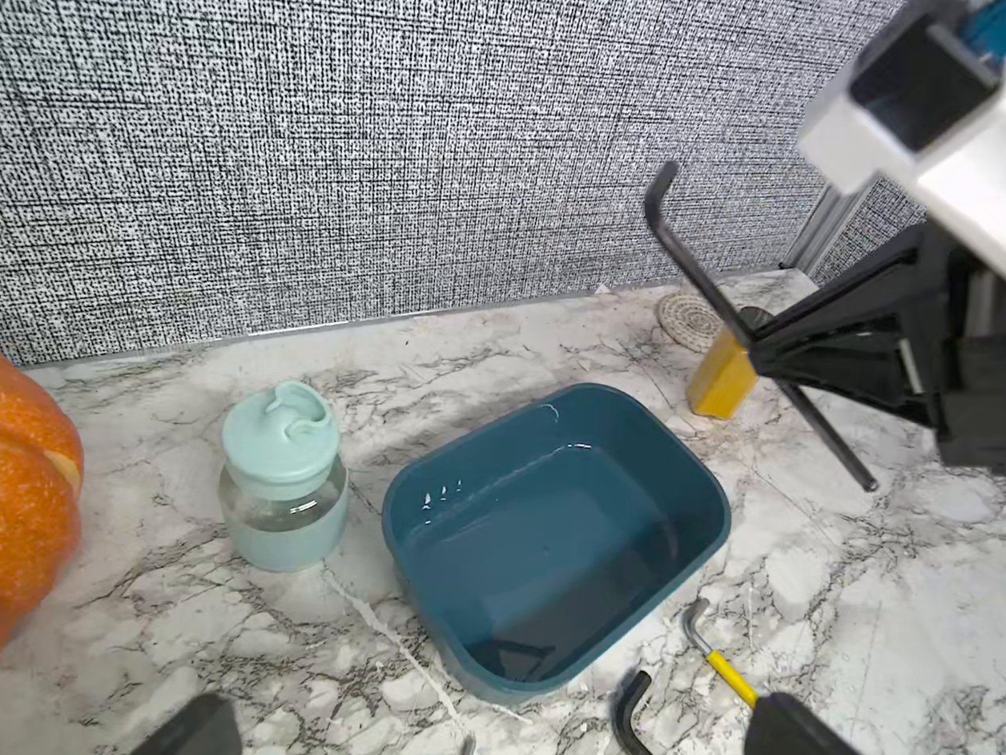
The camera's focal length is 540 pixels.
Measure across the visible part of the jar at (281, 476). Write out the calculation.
Actual size ≈ 11.4 cm
Endpoints: (268, 391), (296, 570)
Size in the image = √((296 − 268)² + (570 − 391)²) = 181 px
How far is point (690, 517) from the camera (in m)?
0.434
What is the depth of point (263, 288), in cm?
50.4
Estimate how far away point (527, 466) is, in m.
0.453
